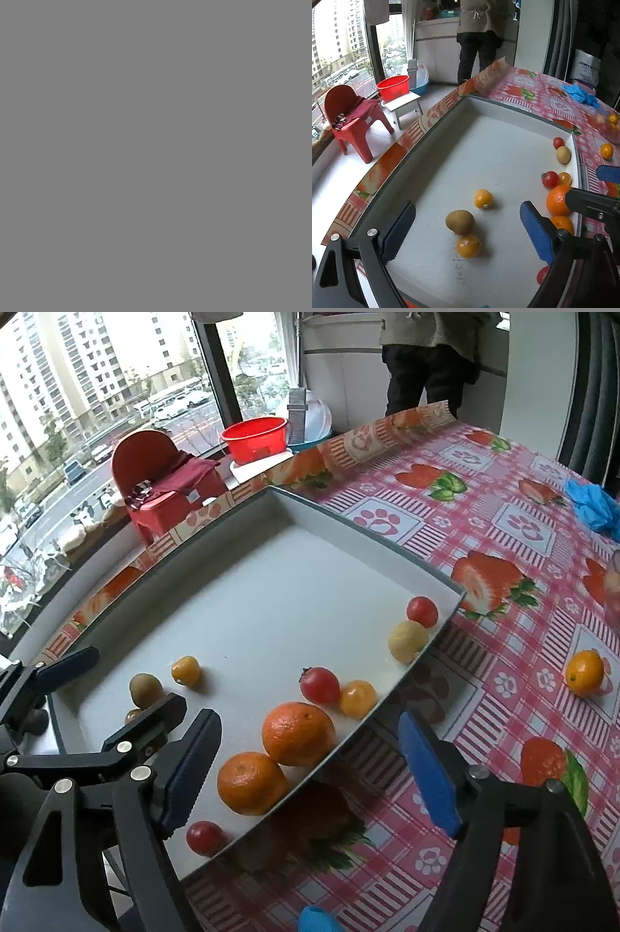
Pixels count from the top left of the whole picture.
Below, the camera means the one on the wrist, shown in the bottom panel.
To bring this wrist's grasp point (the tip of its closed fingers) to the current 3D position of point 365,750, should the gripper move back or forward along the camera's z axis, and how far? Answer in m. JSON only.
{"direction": "forward", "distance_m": 0.033}

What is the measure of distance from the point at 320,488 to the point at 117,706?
302mm

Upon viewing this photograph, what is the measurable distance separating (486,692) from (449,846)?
0.338 feet

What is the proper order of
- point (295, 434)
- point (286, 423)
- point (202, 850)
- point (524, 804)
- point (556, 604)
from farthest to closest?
point (295, 434) > point (286, 423) > point (556, 604) > point (202, 850) > point (524, 804)

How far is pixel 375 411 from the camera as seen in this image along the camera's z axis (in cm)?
123.8

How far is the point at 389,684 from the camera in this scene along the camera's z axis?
0.178 metres

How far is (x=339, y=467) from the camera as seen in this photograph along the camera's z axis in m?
0.329

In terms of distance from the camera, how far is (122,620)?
22.3cm

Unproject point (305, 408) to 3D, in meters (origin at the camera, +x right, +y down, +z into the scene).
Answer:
(-0.021, -1.168, 1.292)

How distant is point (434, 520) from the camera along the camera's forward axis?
265mm

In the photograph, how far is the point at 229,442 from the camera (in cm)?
118.3

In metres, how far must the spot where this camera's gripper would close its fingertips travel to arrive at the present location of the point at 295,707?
0.022

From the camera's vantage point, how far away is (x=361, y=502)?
11.54 inches

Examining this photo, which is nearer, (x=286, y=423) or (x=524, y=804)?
(x=524, y=804)

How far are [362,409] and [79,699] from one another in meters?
1.704

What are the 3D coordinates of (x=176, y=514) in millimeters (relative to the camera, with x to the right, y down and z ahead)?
(-485, -397, 938)

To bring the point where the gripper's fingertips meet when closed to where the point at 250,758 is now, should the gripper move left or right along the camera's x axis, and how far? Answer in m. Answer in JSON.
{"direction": "left", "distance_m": 0.032}

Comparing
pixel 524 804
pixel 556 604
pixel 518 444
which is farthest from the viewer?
pixel 518 444

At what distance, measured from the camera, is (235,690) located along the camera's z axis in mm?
189

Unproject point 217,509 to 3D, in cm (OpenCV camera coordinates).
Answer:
(-9.2, -11.4, 26.9)

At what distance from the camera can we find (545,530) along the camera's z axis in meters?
0.245

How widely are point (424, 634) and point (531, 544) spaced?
0.194 m

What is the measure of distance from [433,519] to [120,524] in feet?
4.562

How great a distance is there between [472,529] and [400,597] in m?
0.128

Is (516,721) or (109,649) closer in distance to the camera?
(516,721)

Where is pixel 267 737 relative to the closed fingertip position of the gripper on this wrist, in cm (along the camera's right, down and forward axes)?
(-2.3, 1.7, 1.6)

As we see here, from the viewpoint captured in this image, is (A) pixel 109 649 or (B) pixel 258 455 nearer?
(A) pixel 109 649
